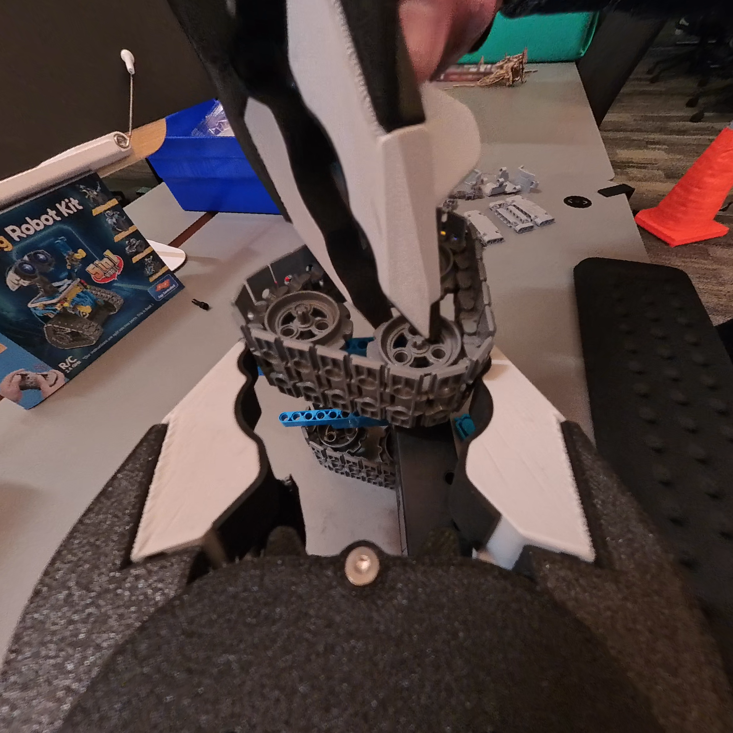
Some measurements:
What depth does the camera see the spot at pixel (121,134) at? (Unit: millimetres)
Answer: That's 283mm.
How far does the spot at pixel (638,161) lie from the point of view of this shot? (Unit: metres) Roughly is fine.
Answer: Looks like 2.05m.
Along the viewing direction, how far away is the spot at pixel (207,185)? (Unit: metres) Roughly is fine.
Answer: Roughly 0.44m from the viewpoint.
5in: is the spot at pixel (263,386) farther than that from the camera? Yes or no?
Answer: yes
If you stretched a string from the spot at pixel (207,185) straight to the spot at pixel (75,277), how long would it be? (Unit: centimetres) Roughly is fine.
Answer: The distance is about 24cm.
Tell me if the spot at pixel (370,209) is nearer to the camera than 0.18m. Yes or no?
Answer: yes
